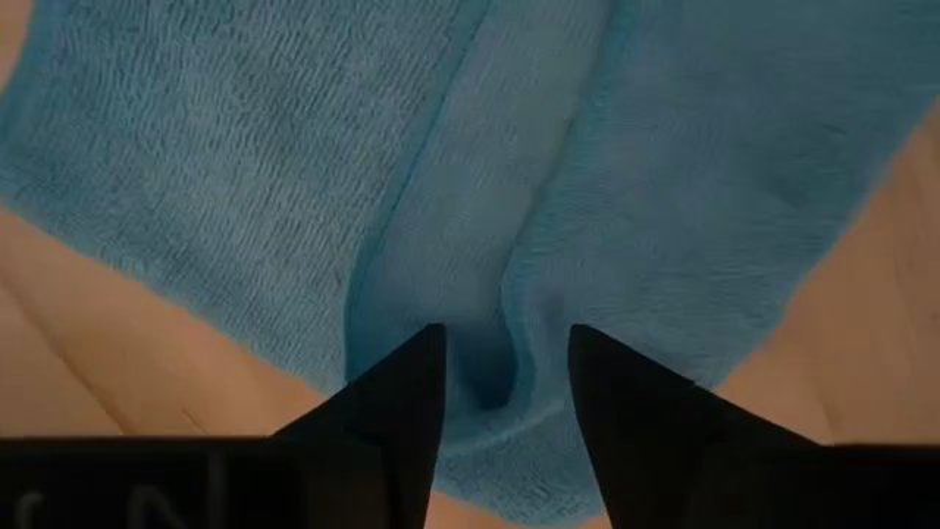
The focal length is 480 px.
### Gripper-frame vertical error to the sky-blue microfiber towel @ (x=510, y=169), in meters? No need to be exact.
0.04 meters up

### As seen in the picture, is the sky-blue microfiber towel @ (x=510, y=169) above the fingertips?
yes

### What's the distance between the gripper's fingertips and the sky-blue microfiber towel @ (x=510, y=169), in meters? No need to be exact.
0.05 meters

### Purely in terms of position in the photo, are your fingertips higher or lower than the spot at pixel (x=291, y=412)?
higher

